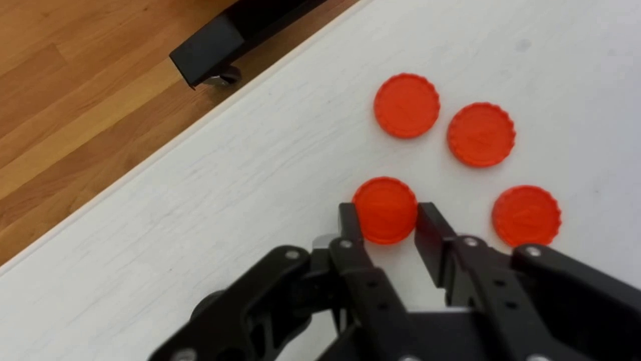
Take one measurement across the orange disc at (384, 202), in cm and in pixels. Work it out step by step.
Actual size ≈ 3.2 cm
Edges: (377, 177), (397, 243)
Size in pixels = sqrt((397 - 377)^2 + (243 - 177)^2) = 69 px
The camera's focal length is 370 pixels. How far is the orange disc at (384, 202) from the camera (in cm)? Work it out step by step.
Distance = focal length * actual size / size in pixels = 370 * 3.2 / 69 = 17.2 cm
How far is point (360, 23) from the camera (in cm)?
18.2
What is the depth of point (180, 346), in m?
0.08
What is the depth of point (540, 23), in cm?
18.2
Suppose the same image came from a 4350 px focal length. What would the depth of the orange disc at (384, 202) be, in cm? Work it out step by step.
Distance = focal length * actual size / size in pixels = 4350 * 3.2 / 69 = 201.7 cm
